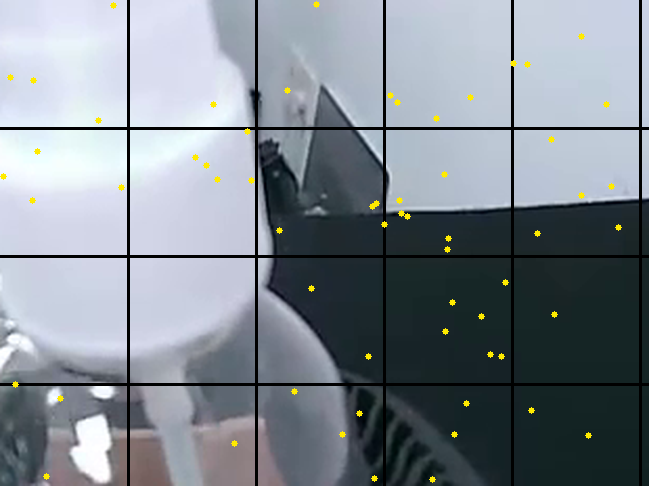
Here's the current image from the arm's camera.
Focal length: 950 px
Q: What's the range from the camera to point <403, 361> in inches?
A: 16.3 in
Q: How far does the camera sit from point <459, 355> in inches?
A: 16.5 in
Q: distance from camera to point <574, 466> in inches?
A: 14.9 in
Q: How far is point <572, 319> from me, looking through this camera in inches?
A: 17.5 in
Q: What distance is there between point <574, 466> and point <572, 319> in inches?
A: 3.3 in
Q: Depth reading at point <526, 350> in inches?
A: 16.7 in
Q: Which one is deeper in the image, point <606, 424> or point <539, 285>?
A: point <539, 285>
